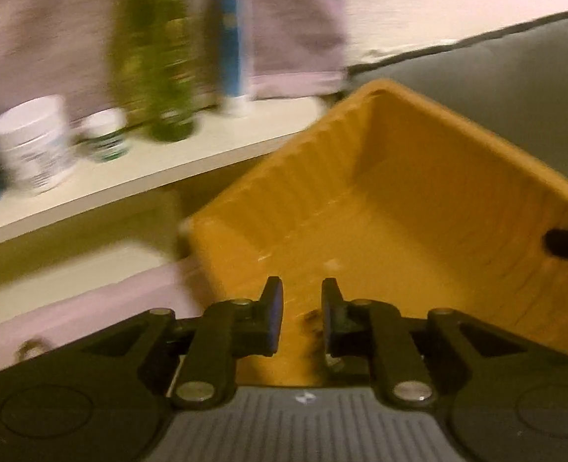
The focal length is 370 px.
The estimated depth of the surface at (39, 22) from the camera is 21 centimetres.
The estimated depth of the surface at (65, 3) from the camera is 21 centimetres.
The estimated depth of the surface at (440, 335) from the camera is 8 centimetres.
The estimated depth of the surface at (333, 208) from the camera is 33 centimetres.
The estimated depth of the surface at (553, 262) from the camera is 21 centimetres.
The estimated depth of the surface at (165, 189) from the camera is 29 centimetres.
